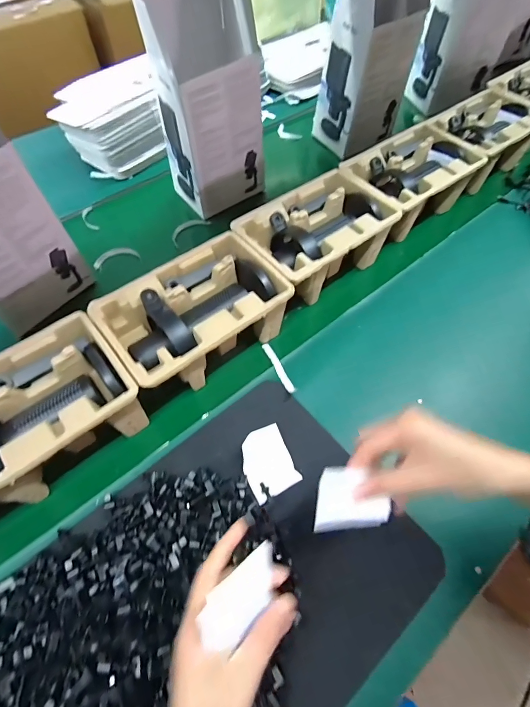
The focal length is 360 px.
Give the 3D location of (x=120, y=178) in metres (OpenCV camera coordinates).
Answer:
(-0.303, -0.367, 0.744)

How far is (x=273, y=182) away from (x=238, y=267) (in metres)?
1.16

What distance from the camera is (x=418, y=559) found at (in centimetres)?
39.2

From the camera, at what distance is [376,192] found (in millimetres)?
567

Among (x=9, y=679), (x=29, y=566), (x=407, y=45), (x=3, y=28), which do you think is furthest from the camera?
(x=3, y=28)

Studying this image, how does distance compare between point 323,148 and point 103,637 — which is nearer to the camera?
point 103,637

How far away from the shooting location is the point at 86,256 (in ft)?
2.54

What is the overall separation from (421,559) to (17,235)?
62.7 cm

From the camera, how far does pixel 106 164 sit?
28.56 inches

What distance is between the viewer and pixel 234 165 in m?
0.65

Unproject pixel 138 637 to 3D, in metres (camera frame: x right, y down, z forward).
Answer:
(-0.112, 0.251, 0.314)

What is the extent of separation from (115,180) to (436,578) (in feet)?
2.86

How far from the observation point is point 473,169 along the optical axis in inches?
23.68

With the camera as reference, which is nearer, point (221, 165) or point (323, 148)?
point (221, 165)

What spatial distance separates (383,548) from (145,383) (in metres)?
0.33

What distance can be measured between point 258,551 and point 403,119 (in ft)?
3.75

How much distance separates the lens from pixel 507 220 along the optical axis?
2.284 ft

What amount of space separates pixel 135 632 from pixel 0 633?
0.14 m

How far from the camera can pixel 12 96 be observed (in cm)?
128.6

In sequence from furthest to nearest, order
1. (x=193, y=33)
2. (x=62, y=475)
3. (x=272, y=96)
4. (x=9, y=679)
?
1. (x=272, y=96)
2. (x=193, y=33)
3. (x=62, y=475)
4. (x=9, y=679)

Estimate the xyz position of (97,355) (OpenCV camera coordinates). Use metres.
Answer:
(-0.197, 0.003, 0.416)

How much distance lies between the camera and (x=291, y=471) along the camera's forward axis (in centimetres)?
43.3

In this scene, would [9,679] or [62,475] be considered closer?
[9,679]
